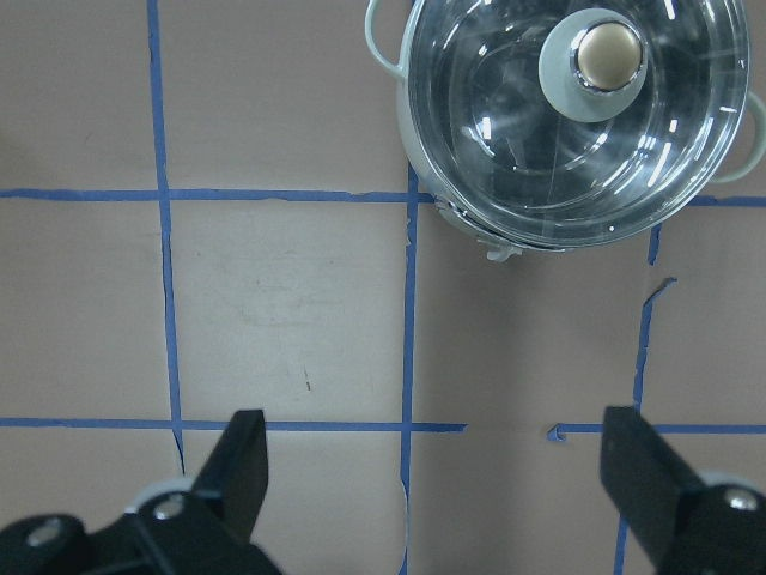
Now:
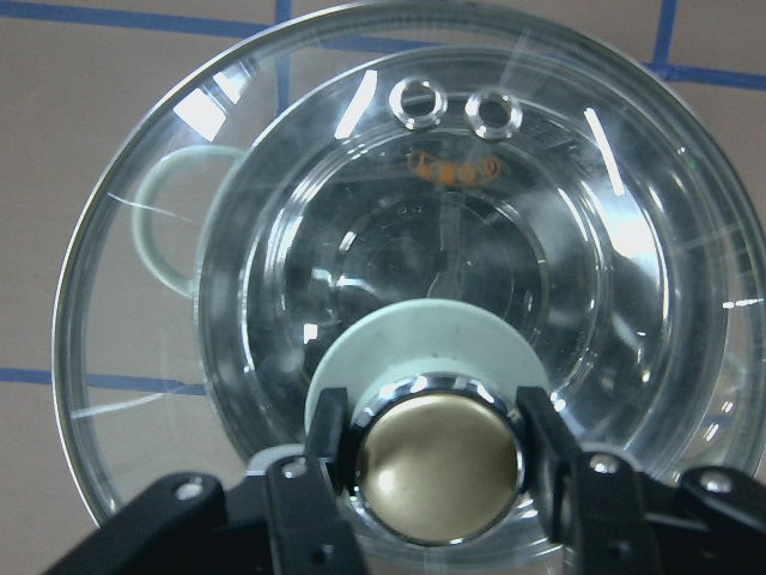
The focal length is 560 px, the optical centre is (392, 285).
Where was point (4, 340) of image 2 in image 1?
[223, 168]
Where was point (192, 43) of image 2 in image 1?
out of view
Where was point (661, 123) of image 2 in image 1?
out of view
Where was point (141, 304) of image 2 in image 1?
[321, 134]
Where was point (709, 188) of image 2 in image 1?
out of view
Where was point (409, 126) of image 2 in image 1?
out of view
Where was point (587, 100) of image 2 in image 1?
out of view
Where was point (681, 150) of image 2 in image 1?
out of view
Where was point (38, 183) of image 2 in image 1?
[246, 47]
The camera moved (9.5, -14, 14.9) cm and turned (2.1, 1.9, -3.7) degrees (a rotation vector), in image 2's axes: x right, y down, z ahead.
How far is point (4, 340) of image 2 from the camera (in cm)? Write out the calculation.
In image 1: (223, 168)
Lens distortion: small
Without the rotation = (223, 168) rotated by (-2.1, -1.9, 3.7) degrees = (211, 177)
Parallax in x = 211 − 4 = 207 px
Pixels from centre = 211 − 392 = -181 px
Depth = (focal length × move right − pixels from centre × move ahead) / parallax = (560 × 9.5 − (-181) × 14.9) / 207 = (5320 − (-2696.9)) / 207 = 8016.9 / 207 = 38.7 cm
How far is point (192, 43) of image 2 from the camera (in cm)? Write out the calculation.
In image 1: out of view, so can't triangulate
Depth ≈ 35.3 cm
